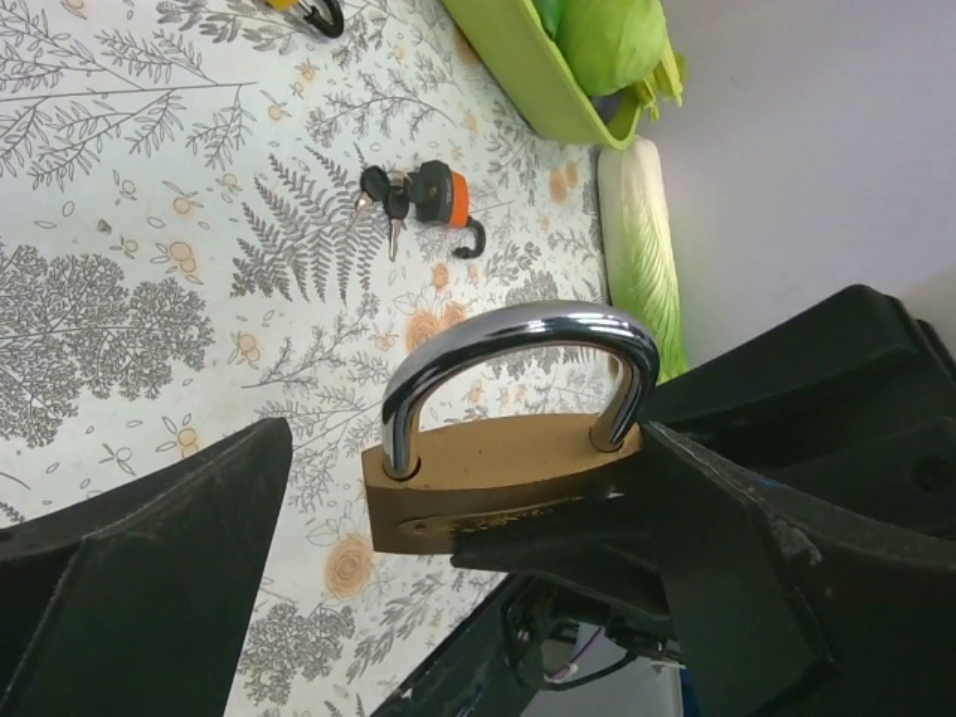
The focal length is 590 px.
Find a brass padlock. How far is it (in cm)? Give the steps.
Pixel: (439, 484)
Endpoints: (363, 470), (658, 363)
Apparent size = √((658 − 363)² + (470 − 363)²) = 314 px
Actual size ≈ 6.6 cm
Distance = focal length × actual size ÷ apparent size = 590 × 6.6 ÷ 314 = 12.4 cm
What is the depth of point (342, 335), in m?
0.386
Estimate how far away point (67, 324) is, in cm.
25.8
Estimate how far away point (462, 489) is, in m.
0.131
